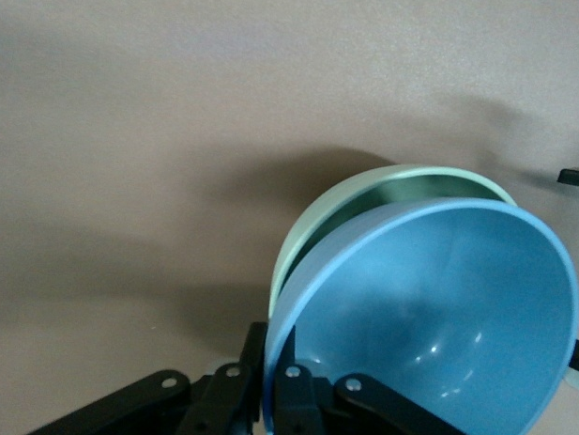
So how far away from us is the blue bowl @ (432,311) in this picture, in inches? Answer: 7.2 inches
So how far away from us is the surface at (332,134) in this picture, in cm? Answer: 18.9 centimetres
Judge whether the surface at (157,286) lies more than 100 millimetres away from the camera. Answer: Yep
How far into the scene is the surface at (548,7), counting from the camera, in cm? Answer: 18.5 centimetres
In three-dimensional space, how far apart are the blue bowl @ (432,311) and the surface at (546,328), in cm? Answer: 4.9 centimetres
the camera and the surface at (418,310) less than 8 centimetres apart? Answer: Nope
